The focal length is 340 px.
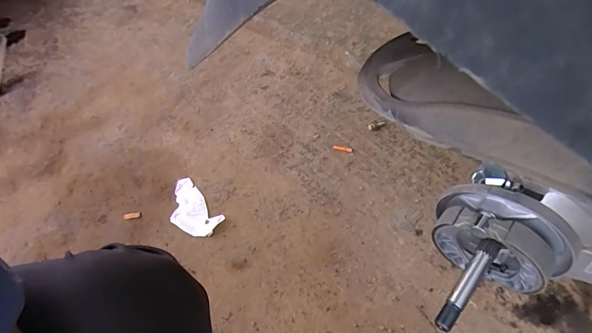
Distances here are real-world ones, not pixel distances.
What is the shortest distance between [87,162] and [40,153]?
12.6 centimetres

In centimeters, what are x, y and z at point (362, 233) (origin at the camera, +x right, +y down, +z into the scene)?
(11.9, 12.2, 62.7)

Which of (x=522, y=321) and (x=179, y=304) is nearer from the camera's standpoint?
(x=179, y=304)

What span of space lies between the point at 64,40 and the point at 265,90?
0.713 m

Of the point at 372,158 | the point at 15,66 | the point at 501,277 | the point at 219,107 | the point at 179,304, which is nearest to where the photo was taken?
the point at 179,304

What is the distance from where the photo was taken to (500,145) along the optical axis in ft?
0.659

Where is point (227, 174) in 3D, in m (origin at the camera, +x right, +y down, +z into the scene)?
(-0.146, 0.018, 0.705)

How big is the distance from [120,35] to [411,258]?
3.233 feet

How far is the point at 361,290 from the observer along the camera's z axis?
1.882 feet

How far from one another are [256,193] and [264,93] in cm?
28.7

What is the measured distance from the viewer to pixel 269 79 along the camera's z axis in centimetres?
87.0

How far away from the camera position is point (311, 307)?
56.0 centimetres

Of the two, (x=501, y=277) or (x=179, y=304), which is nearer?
(x=179, y=304)

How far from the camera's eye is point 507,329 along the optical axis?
1.770ft

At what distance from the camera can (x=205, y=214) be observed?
656 mm

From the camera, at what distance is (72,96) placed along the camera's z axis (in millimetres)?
856

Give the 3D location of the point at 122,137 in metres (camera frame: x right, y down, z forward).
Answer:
(-0.408, -0.068, 0.772)

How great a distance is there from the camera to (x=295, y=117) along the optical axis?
2.582 ft

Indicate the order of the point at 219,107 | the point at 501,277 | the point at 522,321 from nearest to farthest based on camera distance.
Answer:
the point at 501,277 < the point at 522,321 < the point at 219,107

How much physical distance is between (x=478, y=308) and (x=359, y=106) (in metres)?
0.464

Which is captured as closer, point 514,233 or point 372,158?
point 514,233

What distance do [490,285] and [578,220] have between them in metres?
0.304

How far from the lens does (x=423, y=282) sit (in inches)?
22.79
